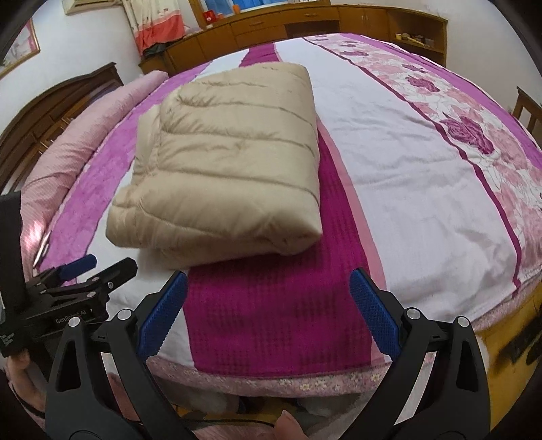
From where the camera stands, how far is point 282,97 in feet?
0.669

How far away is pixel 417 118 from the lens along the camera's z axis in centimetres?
26.3

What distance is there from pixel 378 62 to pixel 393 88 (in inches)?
9.37

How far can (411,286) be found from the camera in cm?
14.0

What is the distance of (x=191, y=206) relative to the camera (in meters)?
0.154

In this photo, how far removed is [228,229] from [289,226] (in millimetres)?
45

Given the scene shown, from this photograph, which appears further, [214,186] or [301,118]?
[301,118]

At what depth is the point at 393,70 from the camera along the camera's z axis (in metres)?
0.396

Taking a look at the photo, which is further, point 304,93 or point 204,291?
point 304,93

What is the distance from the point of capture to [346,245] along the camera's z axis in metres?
0.181

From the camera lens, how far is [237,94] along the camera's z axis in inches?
8.11

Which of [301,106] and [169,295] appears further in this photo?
[301,106]

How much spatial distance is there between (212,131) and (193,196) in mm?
73

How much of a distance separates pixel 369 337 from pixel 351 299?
0.125 feet

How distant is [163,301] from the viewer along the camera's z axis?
81 millimetres

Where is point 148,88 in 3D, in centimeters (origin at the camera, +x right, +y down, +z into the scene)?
(-86.0, -91.9, 108.6)

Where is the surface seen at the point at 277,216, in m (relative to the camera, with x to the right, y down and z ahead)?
(0.007, 0.000, 0.143)

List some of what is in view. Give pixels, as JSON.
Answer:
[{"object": "dark wooden headboard", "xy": [50, 112]}]
